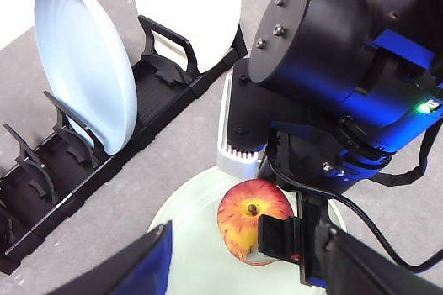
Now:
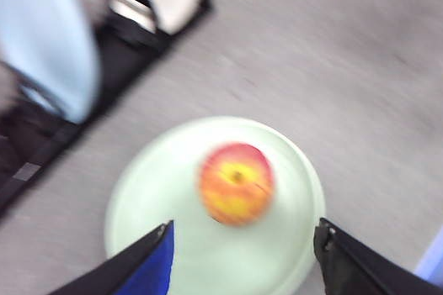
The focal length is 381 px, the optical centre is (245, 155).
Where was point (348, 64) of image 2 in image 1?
hidden
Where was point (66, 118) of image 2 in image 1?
[103, 149]
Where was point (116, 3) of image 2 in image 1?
[156, 43]
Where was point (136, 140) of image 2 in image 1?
[167, 174]
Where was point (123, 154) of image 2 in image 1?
[154, 187]
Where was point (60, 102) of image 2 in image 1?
[97, 134]
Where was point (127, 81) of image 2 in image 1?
[162, 117]
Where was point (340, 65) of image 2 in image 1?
hidden
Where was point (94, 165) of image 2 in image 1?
[127, 197]
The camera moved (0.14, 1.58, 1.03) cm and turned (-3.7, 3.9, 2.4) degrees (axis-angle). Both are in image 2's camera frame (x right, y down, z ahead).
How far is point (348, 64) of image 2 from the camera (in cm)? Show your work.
Match in image 1: hidden, so can't triangulate
Estimated depth ≈ 43.1 cm
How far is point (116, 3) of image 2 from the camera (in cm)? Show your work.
Match in image 1: (156, 43)
Lens distortion: small
Corrected for the turn = (156, 43) rotated by (3.7, -3.9, -2.4) degrees = (121, 18)
Parallax in y = 18 − 3 = 15 px
Pixels from centre = 18 − 155 = -137 px
Depth = (focal length × move down − pixels from centre × move ahead) ÷ parallax = (381 × 1.58 − (-137) × 1.03) ÷ 15 = (601.98 − (-141.11)) ÷ 15 = 743.09 ÷ 15 = 49.5 cm
